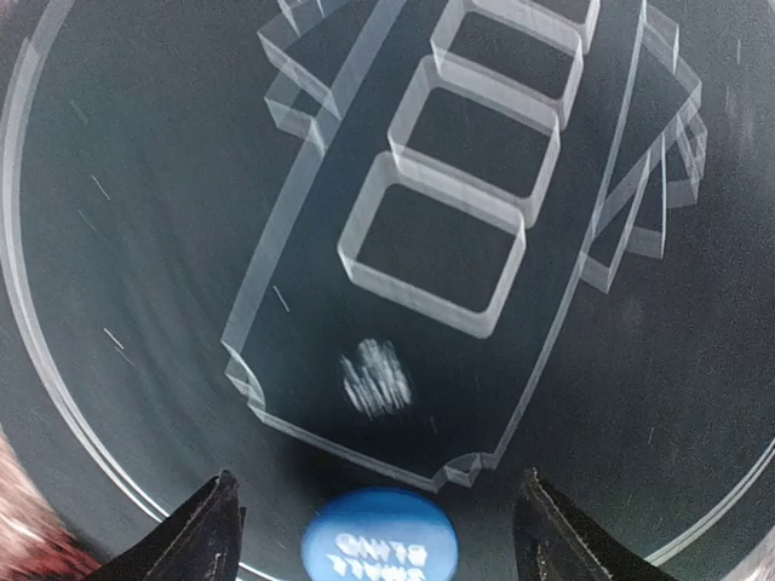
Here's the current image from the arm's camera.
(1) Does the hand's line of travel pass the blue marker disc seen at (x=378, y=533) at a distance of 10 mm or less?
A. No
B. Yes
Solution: A
